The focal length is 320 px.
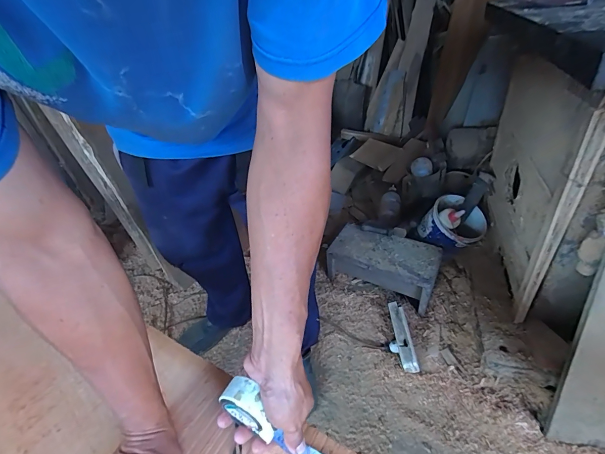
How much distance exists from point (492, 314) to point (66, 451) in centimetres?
98.9

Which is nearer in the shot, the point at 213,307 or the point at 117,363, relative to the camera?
the point at 117,363

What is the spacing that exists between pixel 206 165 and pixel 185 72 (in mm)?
309

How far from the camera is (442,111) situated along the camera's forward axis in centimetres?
168.6

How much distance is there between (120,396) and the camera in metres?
0.336

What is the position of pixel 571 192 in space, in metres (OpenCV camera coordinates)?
(0.497, -0.063, 0.597)

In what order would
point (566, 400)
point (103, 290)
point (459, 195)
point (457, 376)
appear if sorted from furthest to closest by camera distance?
point (459, 195) → point (457, 376) → point (566, 400) → point (103, 290)

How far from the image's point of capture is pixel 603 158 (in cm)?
58.3

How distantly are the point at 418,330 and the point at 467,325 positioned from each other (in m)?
0.146

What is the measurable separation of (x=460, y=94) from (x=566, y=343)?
3.935 feet

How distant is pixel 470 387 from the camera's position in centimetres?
86.2

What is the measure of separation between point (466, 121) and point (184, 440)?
5.652 ft

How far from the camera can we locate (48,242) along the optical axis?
271mm

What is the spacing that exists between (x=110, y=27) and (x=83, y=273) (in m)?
0.209

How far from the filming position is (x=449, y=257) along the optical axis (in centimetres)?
119.3

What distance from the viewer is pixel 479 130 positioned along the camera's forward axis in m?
1.506

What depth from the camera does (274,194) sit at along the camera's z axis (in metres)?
0.305

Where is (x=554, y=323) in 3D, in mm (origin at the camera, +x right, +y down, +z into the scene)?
(613, 235, 787)

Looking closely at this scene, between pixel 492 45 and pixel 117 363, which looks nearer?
pixel 117 363

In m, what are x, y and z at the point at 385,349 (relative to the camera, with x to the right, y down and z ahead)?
(0.255, 0.373, 0.988)

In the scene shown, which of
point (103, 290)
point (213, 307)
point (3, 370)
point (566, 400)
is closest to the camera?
point (103, 290)

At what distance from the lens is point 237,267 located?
3.036ft

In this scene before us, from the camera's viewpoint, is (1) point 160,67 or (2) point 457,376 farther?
(2) point 457,376
